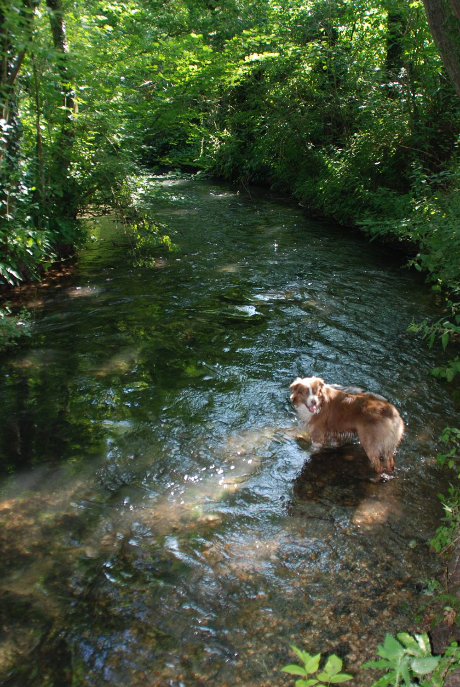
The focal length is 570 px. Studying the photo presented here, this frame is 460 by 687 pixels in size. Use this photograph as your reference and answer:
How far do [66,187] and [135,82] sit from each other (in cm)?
326

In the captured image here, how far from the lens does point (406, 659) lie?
11.1 feet

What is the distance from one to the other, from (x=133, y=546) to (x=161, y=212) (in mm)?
15075

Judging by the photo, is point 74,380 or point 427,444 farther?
point 74,380

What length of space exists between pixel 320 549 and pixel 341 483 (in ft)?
3.25

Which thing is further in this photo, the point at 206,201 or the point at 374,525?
the point at 206,201

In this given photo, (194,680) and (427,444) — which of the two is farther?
(427,444)

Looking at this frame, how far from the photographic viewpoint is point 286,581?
4.41 m

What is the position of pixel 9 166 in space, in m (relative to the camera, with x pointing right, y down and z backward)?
(-3.71, -2.99, -9.73)

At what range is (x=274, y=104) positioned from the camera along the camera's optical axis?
18639mm

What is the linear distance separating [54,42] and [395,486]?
10694 millimetres

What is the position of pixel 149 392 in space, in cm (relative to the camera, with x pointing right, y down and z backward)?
(-103, 61, -743)

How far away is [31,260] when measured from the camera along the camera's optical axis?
10398 millimetres

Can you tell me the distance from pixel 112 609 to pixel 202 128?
19.5 metres

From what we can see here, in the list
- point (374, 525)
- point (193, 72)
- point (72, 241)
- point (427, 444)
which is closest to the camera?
point (374, 525)

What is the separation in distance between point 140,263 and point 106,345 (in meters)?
4.50

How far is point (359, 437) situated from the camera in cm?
560

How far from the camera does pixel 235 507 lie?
17.3ft

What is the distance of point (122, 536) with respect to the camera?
493cm

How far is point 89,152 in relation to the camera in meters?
11.9

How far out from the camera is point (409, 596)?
422 cm

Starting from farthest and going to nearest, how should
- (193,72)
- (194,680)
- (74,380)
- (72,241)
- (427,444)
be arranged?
(193,72), (72,241), (74,380), (427,444), (194,680)

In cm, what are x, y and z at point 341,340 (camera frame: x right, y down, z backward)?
(168, -5, -859)
